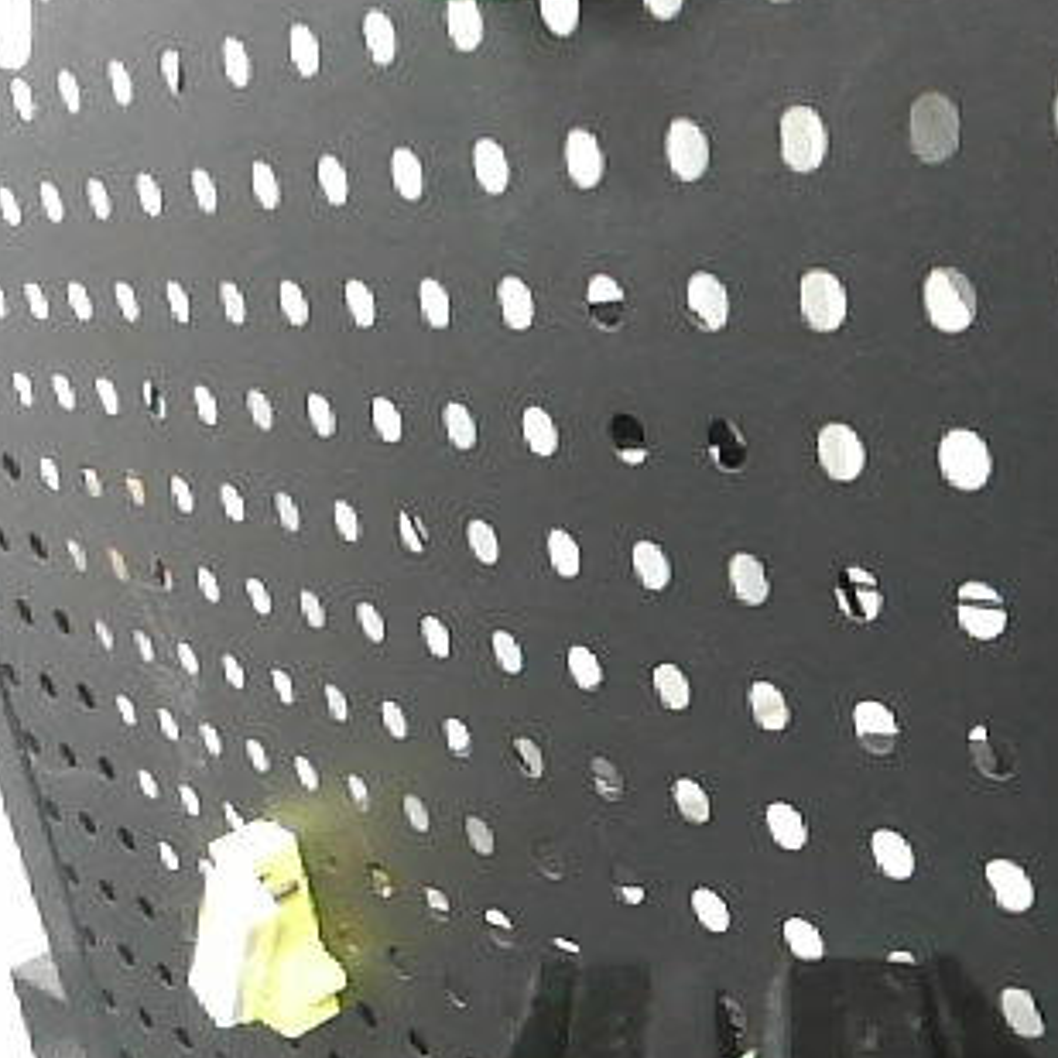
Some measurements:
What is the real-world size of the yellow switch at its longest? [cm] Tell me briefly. Roughly 3.6 centimetres at its longest.
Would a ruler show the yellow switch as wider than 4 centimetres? No
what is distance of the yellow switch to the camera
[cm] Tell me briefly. Roughly 29.0 centimetres.
